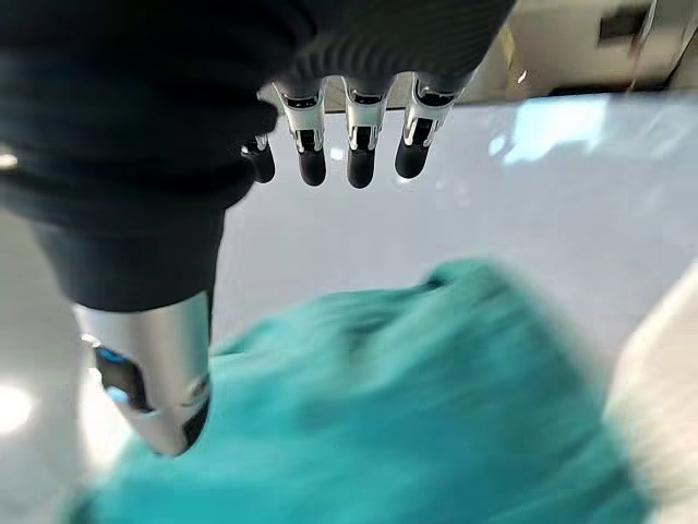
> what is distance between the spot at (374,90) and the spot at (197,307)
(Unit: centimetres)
10.6cm or so.
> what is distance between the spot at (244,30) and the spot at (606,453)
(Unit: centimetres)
24.2cm or so.
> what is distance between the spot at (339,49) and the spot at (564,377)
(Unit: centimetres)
21.5cm or so.
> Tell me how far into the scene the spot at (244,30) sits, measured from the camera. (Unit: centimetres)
4.5cm or so.
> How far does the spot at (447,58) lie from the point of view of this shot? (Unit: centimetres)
Around 8.6cm.
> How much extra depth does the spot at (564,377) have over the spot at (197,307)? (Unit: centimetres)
The spot at (564,377) is farther by 13.8cm.
